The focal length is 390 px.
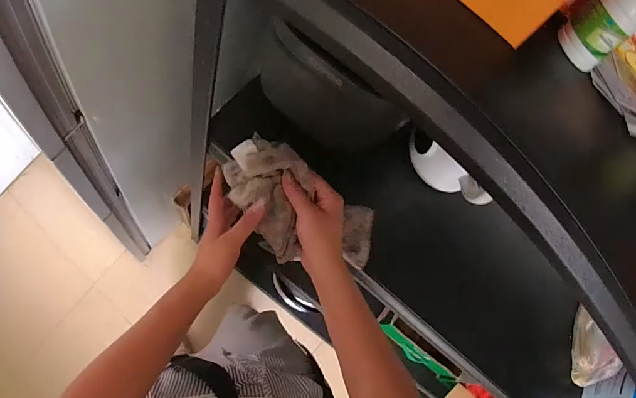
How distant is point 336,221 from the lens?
436 millimetres

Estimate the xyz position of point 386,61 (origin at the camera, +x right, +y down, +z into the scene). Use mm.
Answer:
(55, -103, 279)

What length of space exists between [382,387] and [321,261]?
0.16m

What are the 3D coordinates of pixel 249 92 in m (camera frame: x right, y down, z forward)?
(-0.114, -0.181, 0.629)

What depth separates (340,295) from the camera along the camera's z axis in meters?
0.42

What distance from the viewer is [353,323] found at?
1.361 ft

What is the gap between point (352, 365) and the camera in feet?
1.35

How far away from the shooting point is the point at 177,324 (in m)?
0.38

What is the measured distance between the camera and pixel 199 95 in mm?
486

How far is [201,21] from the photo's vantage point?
344 millimetres

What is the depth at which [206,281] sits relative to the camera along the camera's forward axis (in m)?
0.41

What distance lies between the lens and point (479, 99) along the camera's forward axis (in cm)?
33.0

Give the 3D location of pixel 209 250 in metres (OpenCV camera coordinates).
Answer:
(-0.121, 0.058, 0.420)
